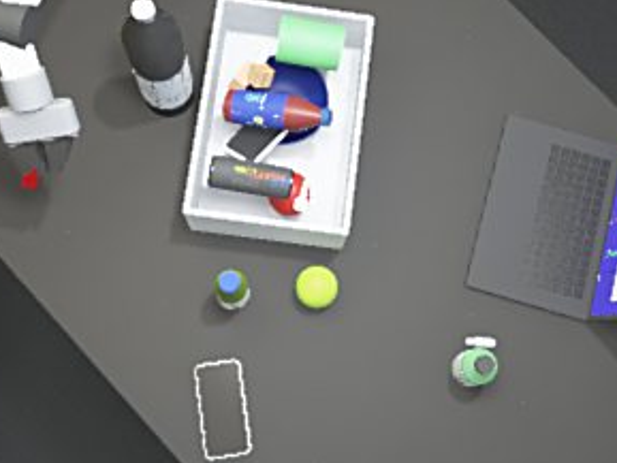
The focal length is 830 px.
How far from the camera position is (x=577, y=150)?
1482 millimetres

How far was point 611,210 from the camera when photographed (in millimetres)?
1454

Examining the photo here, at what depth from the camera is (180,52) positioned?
4.221 feet

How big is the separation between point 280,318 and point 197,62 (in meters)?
0.485

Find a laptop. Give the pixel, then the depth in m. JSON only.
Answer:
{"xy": [586, 220], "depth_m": 1.452}

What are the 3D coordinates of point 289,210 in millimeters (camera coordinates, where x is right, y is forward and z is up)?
(-31, 1385, 35)

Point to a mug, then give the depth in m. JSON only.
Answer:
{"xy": [310, 43], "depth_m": 1.353}

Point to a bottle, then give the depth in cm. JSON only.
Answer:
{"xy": [274, 112], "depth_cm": 134.5}

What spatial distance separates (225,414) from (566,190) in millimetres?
708

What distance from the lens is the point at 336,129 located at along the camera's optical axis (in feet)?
4.862

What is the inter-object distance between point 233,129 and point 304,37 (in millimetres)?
221

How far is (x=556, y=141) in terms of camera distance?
1.484m

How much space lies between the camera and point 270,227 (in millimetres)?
1342

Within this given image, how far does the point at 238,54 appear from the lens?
1506 millimetres

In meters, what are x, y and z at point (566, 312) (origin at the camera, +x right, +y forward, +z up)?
(0.445, 1.415, -0.140)

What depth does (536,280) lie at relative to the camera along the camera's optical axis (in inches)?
56.07
